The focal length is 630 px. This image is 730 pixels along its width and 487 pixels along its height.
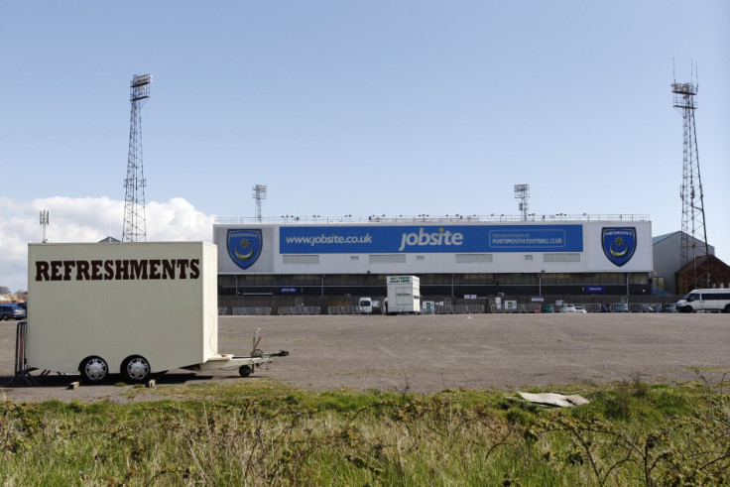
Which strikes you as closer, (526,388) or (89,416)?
(89,416)

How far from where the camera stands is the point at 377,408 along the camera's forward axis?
33.7 feet

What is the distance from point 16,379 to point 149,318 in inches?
131

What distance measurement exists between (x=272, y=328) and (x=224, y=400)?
81.0ft

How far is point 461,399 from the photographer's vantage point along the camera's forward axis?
424 inches

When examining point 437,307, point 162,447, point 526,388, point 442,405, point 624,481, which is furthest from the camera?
point 437,307

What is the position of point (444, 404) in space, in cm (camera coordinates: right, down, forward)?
(106, 213, 832)

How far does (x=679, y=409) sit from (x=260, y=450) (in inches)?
301

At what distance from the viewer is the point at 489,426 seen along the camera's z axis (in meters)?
7.61

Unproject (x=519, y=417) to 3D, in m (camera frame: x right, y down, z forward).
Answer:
(2.45, 2.76, 9.95)

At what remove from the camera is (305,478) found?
5.71 m

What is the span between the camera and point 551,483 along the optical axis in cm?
577

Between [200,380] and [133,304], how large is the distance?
7.81ft

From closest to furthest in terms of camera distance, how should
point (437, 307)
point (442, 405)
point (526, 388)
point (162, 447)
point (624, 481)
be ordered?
point (624, 481) < point (162, 447) < point (442, 405) < point (526, 388) < point (437, 307)

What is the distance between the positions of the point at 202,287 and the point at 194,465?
872 centimetres

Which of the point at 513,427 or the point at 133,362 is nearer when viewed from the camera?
the point at 513,427

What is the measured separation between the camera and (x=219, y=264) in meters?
79.8

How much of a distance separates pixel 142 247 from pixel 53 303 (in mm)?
2351

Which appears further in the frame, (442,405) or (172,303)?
(172,303)

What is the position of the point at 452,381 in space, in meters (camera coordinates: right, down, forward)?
(1.90, 2.98, 13.56)

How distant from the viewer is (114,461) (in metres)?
6.60

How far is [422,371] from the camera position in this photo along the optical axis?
15352mm

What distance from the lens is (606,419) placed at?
9.77 meters
